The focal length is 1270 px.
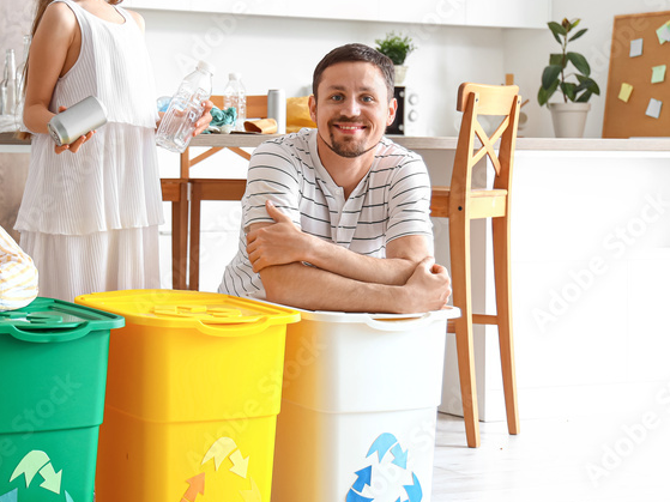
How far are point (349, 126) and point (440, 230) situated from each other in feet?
4.45

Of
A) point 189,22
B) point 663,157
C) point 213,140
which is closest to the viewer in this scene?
point 213,140

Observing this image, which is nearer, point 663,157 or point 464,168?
point 464,168

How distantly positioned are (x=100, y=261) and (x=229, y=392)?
1.73ft

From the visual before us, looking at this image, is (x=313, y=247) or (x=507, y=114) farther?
(x=507, y=114)

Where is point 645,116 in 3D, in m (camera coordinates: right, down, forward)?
(1.43, -0.62, 5.85)

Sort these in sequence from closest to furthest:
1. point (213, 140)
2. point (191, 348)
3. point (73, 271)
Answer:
point (191, 348) < point (73, 271) < point (213, 140)

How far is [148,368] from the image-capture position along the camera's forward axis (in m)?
2.11

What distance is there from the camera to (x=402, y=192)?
2528 mm

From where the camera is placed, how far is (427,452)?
7.77 ft

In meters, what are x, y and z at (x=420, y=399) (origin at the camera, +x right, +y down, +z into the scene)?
(0.16, 0.27, 2.34)

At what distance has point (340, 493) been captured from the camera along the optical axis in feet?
7.54

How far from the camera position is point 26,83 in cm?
255

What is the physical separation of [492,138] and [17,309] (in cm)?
171

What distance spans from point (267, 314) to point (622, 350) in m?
2.01

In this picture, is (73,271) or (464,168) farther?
(464,168)

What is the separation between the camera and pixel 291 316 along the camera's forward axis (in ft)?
7.22

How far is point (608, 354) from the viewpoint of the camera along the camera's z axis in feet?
12.9

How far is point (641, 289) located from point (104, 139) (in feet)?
6.78

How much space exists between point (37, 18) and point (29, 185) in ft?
1.11

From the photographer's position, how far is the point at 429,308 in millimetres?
2416

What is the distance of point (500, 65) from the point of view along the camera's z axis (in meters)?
6.79

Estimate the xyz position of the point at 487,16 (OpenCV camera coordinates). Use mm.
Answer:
(764, -1180, 6366)
